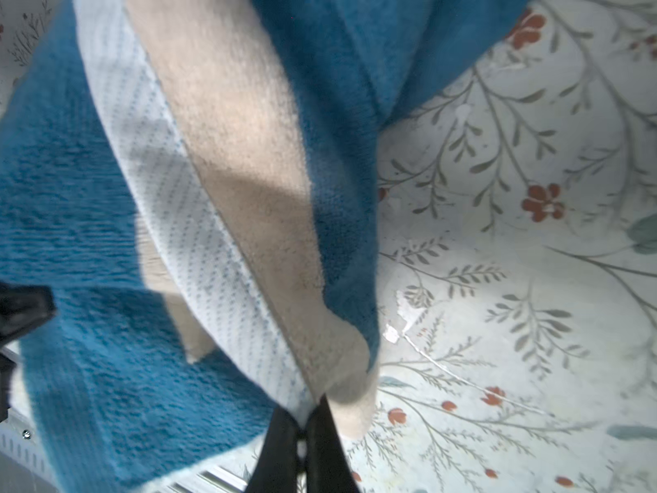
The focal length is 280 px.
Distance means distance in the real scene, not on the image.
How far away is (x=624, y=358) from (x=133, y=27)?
242 mm

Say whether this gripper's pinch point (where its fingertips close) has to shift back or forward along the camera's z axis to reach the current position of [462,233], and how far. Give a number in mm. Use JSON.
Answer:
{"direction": "forward", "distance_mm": 60}

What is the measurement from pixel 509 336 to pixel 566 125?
0.103 metres

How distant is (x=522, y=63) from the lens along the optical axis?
13.5cm

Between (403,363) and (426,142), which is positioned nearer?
(426,142)

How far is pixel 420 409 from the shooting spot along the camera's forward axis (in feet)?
0.592

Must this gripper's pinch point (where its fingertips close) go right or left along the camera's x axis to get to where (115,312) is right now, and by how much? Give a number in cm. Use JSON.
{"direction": "left", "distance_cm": 6.9}

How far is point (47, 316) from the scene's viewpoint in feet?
0.296

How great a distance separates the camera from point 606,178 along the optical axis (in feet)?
0.460

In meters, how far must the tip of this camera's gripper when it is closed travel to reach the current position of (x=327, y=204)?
0.066

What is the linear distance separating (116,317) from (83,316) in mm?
10

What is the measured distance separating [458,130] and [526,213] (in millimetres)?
52

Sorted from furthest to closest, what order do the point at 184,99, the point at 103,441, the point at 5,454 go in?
the point at 5,454 → the point at 103,441 → the point at 184,99

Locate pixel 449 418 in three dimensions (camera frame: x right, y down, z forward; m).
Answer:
(0.073, 0.098, 0.178)

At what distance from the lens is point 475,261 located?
0.157 metres

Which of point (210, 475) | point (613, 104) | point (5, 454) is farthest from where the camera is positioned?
point (5, 454)

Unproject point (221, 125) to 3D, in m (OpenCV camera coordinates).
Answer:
(-0.032, -0.033, 0.078)

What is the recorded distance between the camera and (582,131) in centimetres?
13.8

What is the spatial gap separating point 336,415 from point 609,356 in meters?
0.143

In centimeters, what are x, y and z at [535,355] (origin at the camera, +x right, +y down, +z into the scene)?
(11.1, 5.5, 16.2)

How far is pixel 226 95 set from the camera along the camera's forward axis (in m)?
0.079

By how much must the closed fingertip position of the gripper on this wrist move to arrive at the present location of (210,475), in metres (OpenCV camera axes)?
(-0.089, 0.130, 0.131)

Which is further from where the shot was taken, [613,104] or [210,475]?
[210,475]

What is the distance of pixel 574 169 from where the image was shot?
14.1 cm

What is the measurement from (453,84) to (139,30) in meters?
0.135

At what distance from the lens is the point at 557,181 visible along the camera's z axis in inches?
5.65

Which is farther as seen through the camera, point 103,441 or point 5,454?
point 5,454
